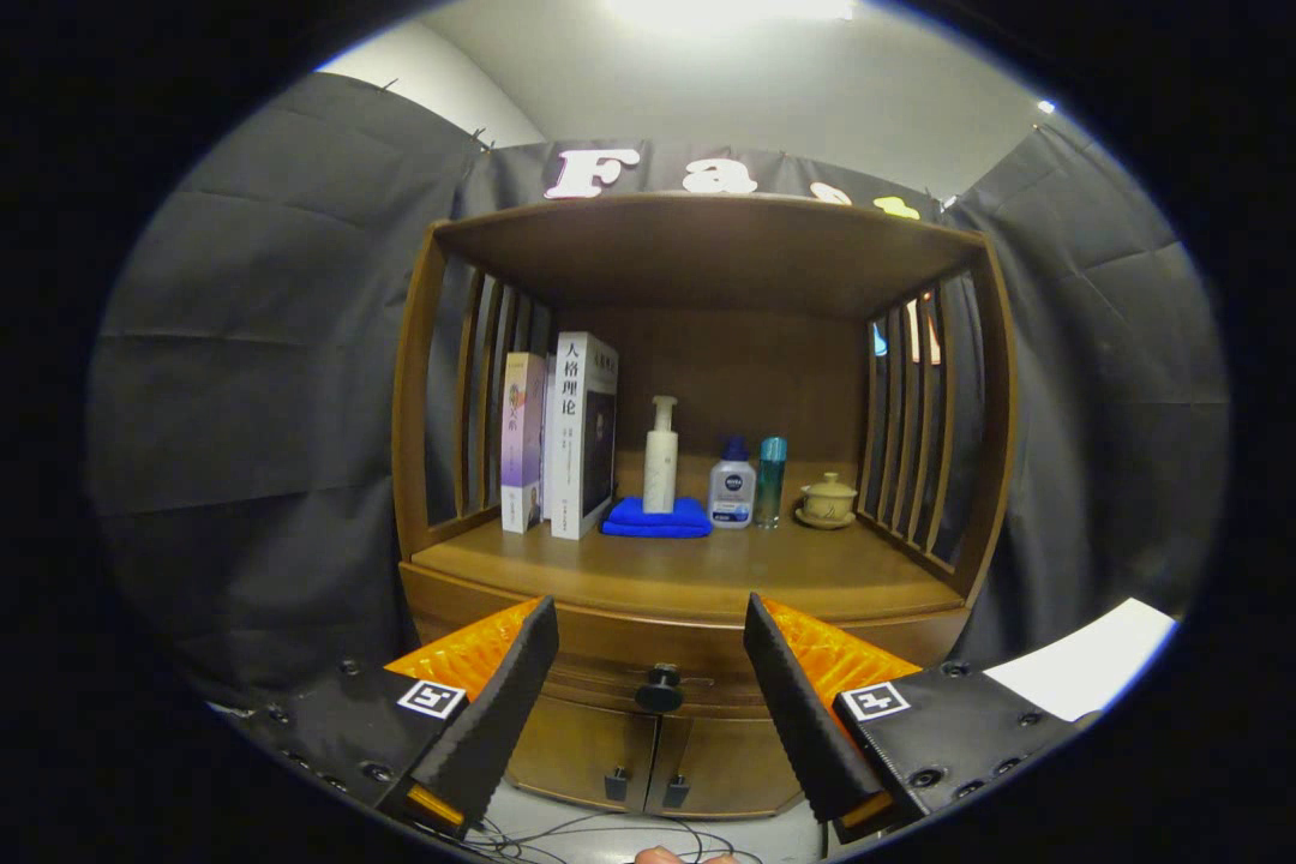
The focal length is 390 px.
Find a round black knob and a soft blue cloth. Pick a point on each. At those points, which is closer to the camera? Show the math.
Round black knob: at (660, 697), depth ≈ 24.1 cm
Soft blue cloth: at (629, 523), depth ≈ 46.8 cm
Depths: 24.1 < 46.8
Closer: round black knob
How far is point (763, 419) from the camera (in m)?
0.606
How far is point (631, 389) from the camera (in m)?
0.630
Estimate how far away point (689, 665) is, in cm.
27.0
